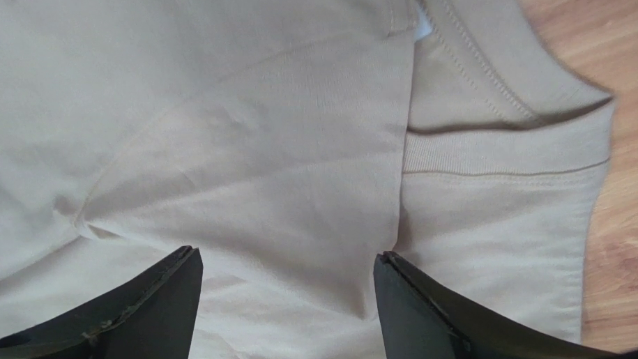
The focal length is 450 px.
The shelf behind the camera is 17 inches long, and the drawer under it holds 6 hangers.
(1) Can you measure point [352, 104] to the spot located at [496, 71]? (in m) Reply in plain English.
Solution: The vector from point [352, 104] to the spot located at [496, 71] has a length of 0.061 metres.
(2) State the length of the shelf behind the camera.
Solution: The shelf behind the camera is 17 inches long.
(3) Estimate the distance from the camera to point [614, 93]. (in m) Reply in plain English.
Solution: Point [614, 93] appears at a camera distance of 0.187 metres.
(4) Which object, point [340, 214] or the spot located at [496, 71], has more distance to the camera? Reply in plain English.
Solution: Of point [340, 214] and the spot located at [496, 71], the one sitting further away is point [340, 214].
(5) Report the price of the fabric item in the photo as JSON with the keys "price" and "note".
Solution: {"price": null, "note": "The price can't be told from the photo."}
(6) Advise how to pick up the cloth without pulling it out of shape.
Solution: Pinch several layers together and lift gently.
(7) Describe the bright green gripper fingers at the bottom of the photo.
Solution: The gripper fingers are black, not bright green.
